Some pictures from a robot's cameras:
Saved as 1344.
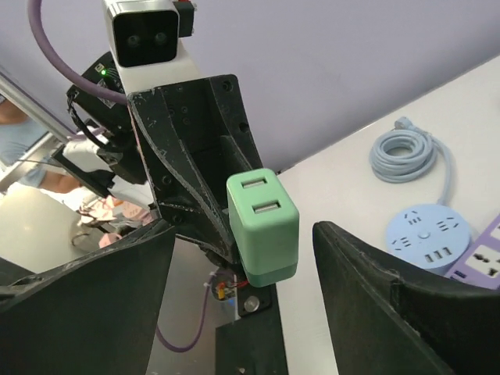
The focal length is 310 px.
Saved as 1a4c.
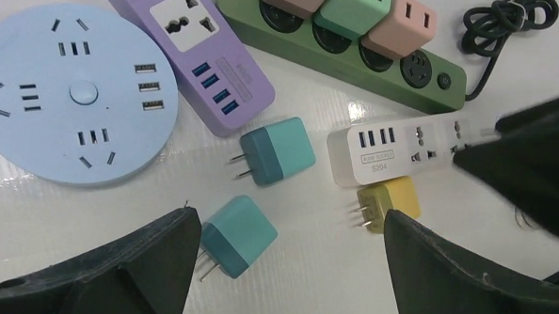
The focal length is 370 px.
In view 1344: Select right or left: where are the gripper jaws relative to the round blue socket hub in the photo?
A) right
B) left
B)
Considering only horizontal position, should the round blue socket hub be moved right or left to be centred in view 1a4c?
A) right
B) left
A)
